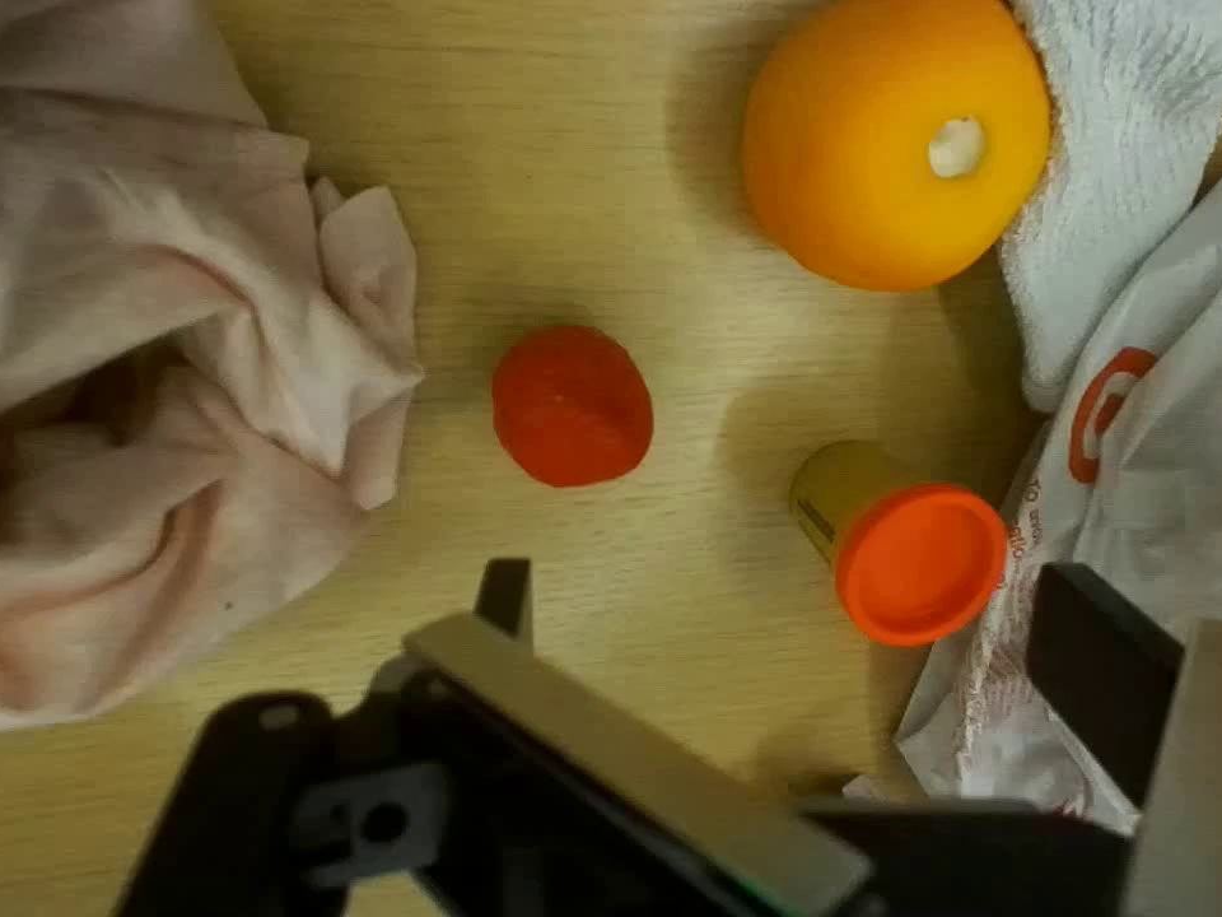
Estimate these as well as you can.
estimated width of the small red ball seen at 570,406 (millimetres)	42
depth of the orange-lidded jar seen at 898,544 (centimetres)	27.0
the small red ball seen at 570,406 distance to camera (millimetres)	237
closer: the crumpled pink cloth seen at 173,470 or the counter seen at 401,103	crumpled pink cloth
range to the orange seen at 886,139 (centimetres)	20.8
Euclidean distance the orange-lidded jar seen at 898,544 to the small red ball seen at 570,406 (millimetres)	106
